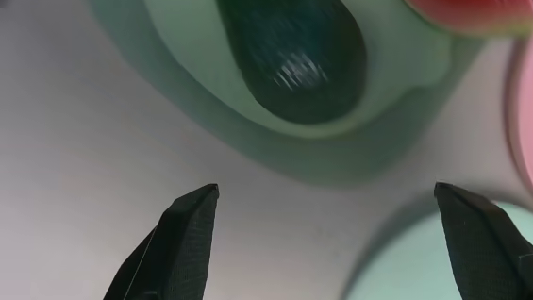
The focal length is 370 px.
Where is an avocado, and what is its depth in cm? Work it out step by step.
Position in the image: (296, 42)
Edges: (234, 55), (349, 12)
Size in the image = √((349 − 234)² + (55 − 12)²) = 123 px
True size ≈ 5.7 cm
Depth = focal length × true size ÷ size in the image = 370 × 5.7 ÷ 123 = 17.1 cm
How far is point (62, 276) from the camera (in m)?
0.18
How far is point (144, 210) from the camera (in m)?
0.19
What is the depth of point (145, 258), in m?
0.09
